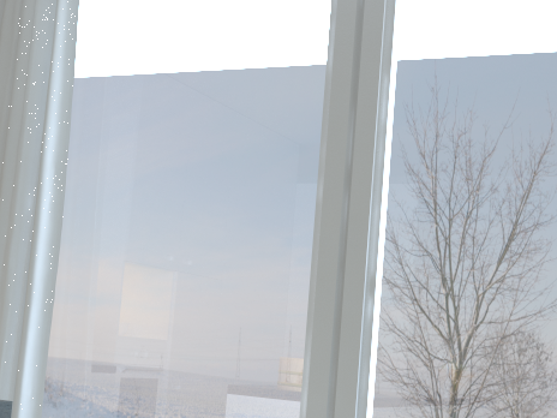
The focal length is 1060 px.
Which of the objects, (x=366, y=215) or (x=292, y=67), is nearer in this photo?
(x=366, y=215)

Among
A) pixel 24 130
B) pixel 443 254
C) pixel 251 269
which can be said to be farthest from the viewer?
pixel 24 130

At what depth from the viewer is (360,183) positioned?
3.20m

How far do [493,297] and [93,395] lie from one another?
137 cm

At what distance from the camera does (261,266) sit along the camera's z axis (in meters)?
3.33

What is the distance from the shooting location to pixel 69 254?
11.9 feet

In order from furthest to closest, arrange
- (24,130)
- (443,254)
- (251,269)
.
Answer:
(24,130)
(251,269)
(443,254)

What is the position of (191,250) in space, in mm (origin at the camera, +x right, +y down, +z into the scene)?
(-284, 135, 3441)

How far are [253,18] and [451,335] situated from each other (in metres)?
1.21

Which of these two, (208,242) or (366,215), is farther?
(208,242)

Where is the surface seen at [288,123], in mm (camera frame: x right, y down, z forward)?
(30, -270, 3368)

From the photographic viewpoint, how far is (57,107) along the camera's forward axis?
3.58 meters

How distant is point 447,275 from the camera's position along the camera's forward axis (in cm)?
309

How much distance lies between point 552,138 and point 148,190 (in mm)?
1311

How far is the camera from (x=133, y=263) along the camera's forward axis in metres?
3.52

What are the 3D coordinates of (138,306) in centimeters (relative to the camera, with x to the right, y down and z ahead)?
(-46, 32, 349)

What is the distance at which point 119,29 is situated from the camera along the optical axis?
145 inches

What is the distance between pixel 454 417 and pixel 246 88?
1224 mm

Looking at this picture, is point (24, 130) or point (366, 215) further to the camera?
point (24, 130)

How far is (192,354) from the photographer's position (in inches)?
133

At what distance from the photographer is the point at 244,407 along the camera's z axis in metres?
3.28

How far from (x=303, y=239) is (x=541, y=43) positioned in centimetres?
89

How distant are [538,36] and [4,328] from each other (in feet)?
6.23
